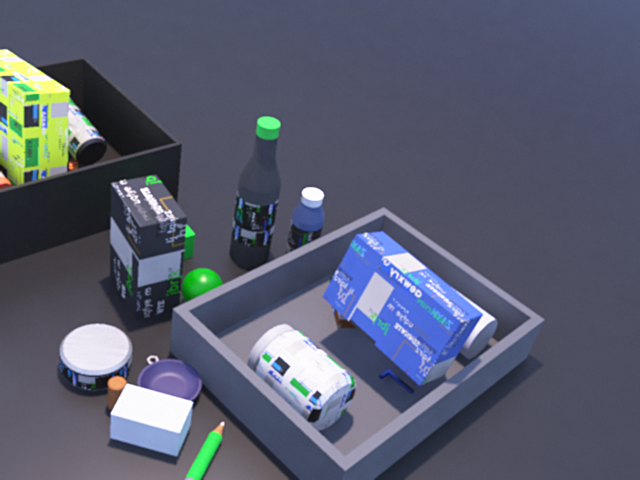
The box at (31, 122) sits 1115 mm from the camera.
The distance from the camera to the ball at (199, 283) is 1088 mm.
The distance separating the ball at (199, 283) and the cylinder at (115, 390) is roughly 201 mm.
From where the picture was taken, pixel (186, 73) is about 1649 mm away.
